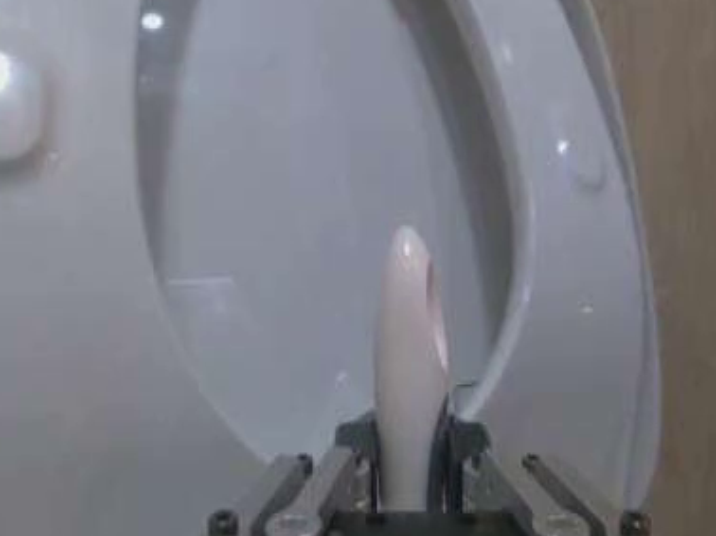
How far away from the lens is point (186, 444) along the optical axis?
0.777ft

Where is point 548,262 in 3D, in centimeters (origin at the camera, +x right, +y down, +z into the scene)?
(10.4, -0.2, 33.3)

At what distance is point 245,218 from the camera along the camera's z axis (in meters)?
0.34

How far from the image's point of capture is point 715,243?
655 millimetres

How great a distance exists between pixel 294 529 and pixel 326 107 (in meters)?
0.27

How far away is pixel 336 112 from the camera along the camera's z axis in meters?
0.37

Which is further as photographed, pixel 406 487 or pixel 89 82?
pixel 89 82

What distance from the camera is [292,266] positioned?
0.34 meters

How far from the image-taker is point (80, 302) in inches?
8.87

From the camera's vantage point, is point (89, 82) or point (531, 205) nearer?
point (89, 82)

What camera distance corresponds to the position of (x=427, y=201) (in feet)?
1.26

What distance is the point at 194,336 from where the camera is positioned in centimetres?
30.9

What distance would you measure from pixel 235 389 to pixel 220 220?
0.223ft

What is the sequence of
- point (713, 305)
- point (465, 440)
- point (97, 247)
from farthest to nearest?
1. point (713, 305)
2. point (97, 247)
3. point (465, 440)

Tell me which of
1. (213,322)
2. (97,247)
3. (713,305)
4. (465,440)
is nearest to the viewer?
(465,440)

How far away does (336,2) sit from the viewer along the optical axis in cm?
38.3

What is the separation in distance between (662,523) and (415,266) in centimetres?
67.1

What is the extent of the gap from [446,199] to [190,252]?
0.16 metres

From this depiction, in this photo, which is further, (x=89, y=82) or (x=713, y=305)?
(x=713, y=305)

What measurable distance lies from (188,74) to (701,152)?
581mm

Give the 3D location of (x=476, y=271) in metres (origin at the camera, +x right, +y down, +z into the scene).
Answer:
(0.072, 0.002, 0.379)

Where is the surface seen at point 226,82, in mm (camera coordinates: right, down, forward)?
(-74, -78, 344)

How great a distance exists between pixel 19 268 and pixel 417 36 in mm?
267
